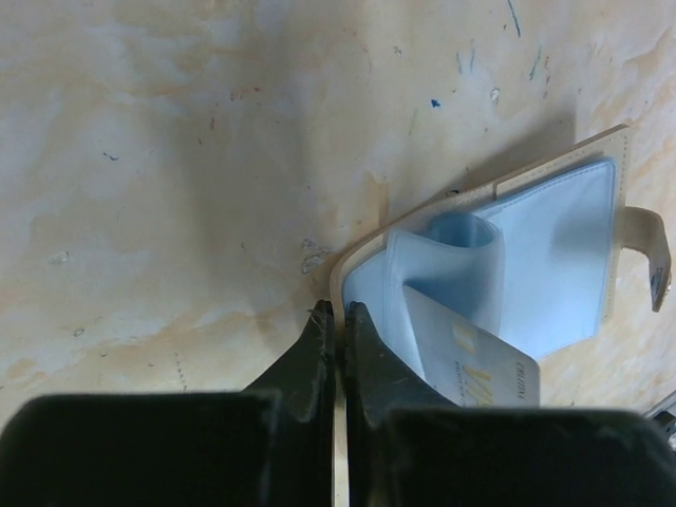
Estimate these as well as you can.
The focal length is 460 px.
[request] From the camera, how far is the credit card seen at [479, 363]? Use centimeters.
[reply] Roughly 14.3 cm from the viewpoint.
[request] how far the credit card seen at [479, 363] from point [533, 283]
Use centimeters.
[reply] They're about 5.5 cm apart.
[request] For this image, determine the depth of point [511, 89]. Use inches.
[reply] Depth: 6.2 in.
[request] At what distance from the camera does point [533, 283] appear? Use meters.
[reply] I'd estimate 0.181 m.
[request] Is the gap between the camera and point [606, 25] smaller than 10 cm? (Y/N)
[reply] N
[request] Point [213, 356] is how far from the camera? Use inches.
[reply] Depth: 5.7 in.
